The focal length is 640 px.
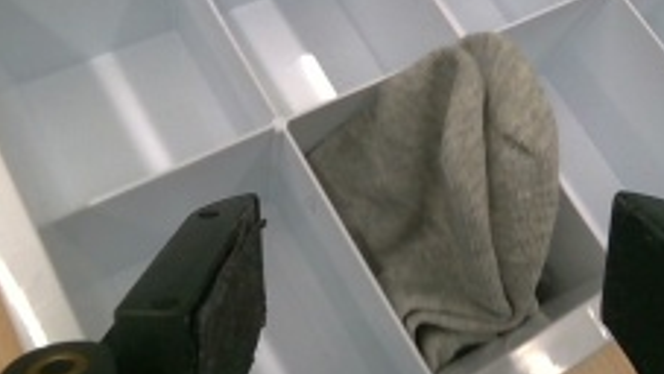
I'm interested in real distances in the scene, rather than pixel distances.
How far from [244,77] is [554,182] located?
0.284 feet

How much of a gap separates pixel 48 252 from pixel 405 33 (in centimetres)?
13.2

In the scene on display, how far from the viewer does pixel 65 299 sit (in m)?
0.118

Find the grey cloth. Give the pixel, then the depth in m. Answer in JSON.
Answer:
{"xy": [451, 194], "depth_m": 0.146}

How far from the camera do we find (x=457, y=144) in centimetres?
14.4

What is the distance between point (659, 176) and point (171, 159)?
166mm

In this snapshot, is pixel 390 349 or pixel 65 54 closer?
pixel 390 349

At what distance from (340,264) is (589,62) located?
0.120m

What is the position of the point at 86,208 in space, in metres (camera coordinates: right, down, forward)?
(-0.056, 0.005, 0.150)

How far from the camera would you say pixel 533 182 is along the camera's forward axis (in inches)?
5.81

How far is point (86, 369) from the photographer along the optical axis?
0.213 ft

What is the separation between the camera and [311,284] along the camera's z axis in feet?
0.665

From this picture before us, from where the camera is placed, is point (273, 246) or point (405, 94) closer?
point (405, 94)

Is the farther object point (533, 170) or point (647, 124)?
point (647, 124)

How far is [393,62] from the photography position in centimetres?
22.5

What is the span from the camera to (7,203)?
0.122 meters

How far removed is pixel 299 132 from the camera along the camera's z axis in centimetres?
17.5

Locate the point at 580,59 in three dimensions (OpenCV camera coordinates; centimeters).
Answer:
(8.9, -4.6, 22.2)
